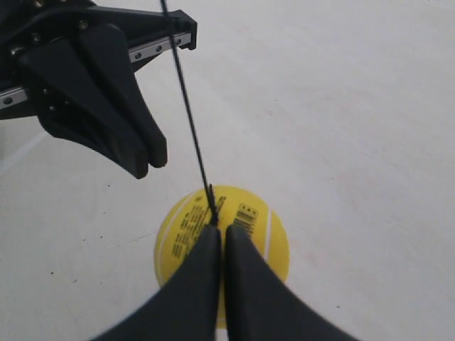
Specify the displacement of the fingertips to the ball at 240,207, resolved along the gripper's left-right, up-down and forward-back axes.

Right 0.6 centimetres, up 1.2 centimetres, forward 0.7 centimetres

